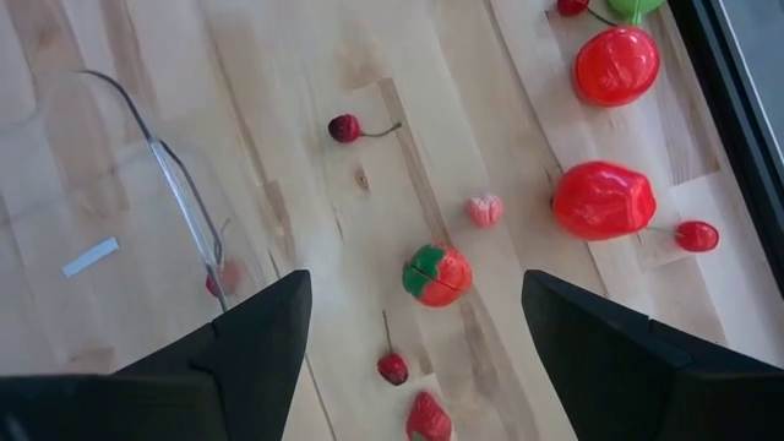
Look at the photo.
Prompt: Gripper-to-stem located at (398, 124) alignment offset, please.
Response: 0.4 cm to the left, 1.6 cm up.

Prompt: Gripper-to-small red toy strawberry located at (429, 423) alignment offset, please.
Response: 1.7 cm to the right, 17.2 cm down.

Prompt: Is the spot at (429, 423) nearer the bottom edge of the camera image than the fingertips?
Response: Yes.

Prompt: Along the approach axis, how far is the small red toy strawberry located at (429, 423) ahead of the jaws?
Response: 11.1 cm.

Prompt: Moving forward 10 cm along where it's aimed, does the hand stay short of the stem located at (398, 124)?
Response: Yes.

